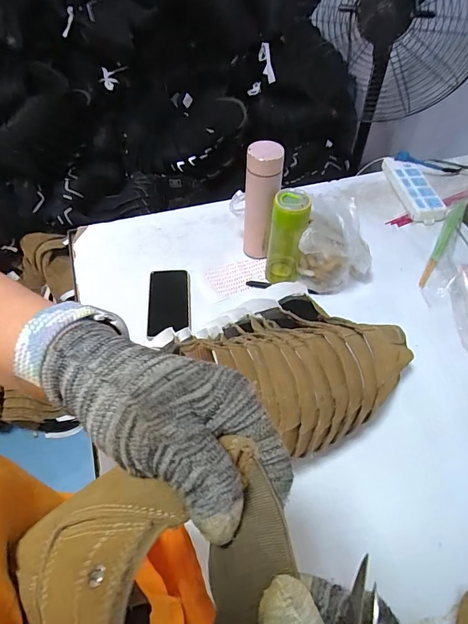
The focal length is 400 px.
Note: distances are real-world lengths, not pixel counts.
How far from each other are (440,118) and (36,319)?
1473 millimetres

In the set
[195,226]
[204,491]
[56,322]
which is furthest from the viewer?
[195,226]

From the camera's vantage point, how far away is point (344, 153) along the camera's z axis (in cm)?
184.8

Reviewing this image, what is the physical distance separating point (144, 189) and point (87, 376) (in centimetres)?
141.4

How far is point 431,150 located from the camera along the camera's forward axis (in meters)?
1.438

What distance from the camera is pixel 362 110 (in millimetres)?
1422

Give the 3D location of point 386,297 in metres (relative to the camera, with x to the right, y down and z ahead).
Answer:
(0.310, -0.030, 0.812)

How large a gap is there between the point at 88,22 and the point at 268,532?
185.1 centimetres

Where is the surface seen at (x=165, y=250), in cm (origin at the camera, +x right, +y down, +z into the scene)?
(-15.1, -13.4, 87.6)

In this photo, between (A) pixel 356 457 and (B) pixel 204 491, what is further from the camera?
(A) pixel 356 457

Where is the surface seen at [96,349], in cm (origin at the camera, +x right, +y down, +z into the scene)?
(-7.1, 1.9, 20.6)

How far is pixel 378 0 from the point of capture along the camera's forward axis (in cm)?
106.9

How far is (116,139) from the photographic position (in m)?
1.675

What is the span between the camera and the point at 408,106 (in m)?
1.280

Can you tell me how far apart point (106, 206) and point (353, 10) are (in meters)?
1.037

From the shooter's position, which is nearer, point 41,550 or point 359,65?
point 41,550

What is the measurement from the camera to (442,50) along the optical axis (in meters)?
1.125

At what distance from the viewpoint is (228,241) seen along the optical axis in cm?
89.1

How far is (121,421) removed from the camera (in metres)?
0.171

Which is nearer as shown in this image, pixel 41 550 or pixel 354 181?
pixel 41 550

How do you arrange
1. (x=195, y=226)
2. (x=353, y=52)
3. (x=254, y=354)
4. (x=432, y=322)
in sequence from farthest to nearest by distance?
1. (x=353, y=52)
2. (x=195, y=226)
3. (x=432, y=322)
4. (x=254, y=354)

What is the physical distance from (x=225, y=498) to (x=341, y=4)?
1430mm

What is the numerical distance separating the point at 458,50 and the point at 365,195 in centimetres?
52.0
